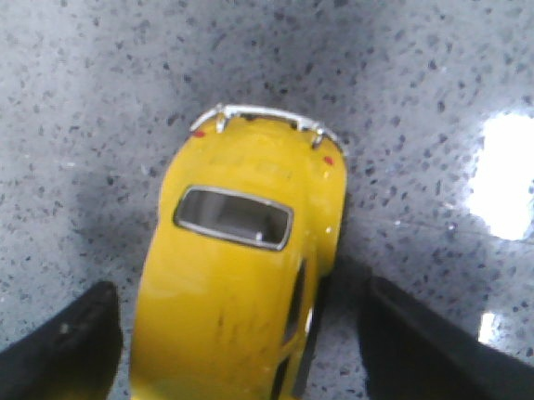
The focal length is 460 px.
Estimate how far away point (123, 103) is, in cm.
13.9
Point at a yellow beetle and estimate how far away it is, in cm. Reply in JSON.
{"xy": [241, 251], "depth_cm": 9.7}
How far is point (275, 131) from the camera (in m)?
0.11
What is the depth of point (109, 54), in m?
0.14
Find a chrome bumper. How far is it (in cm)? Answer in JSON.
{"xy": [221, 111], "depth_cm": 12.4}
